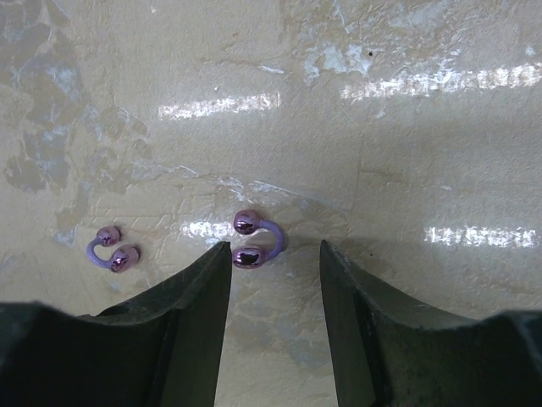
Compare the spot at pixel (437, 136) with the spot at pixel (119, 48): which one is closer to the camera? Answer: spot at pixel (437, 136)
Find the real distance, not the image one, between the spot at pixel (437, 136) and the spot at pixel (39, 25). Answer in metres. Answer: 0.229
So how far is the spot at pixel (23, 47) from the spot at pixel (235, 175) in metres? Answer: 0.160
